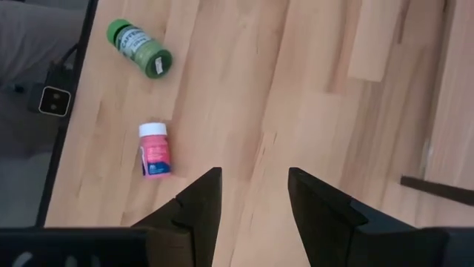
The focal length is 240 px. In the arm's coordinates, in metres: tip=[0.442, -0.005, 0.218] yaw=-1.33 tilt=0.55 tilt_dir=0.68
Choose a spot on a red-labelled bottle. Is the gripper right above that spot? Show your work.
Red-labelled bottle: at (153, 142)
Where the gripper would land: (284, 170)
Error right in the picture ≈ -0.174 m
Error up in the picture ≈ 0.038 m
Picture right, in the arm's axes = (cos(yaw), sin(yaw)) = (cos(-1.33), sin(-1.33)) = (0.238, -0.971)
Picture up, in the arm's axes = (-sin(yaw), cos(yaw)) = (0.971, 0.238)
Move = error right × picture right + error up × picture up = -0.174 × (0.238, -0.971) + 0.038 × (0.971, 0.238) = (-0.005, 0.178) m
Target = tip + move = (0.442, -0.005) + (-0.005, 0.178) = (0.437, 0.173) m
Distance to move = √((-0.005)² + 0.178²) = 0.178 m
Lined up (within 0.02 m)? 0.178 ≥ 0.02, so no
